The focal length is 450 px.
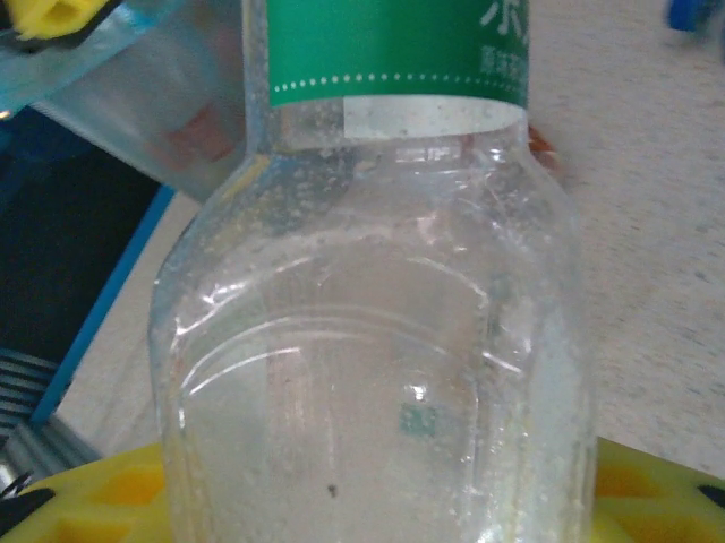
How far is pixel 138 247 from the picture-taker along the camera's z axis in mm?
762

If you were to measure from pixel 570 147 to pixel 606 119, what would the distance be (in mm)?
32

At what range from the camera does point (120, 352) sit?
1.964 feet

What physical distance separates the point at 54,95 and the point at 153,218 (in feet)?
1.536

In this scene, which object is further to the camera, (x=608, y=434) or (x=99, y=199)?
(x=99, y=199)

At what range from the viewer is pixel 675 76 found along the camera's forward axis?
0.320 metres

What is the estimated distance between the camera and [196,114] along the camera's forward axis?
371mm

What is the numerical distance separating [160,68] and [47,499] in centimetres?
35.3

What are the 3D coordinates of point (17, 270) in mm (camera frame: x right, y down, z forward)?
(-528, -8, 668)

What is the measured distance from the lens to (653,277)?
26.8 centimetres

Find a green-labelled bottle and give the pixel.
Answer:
(374, 283)

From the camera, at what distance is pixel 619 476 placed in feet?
0.221

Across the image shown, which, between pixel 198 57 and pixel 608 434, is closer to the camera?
pixel 608 434

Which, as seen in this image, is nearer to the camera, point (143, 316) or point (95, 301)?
point (143, 316)

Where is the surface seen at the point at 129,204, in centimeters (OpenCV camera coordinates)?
(-41.6, -12.8, 78.2)

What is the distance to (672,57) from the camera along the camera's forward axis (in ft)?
1.077

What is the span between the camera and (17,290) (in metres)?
0.670
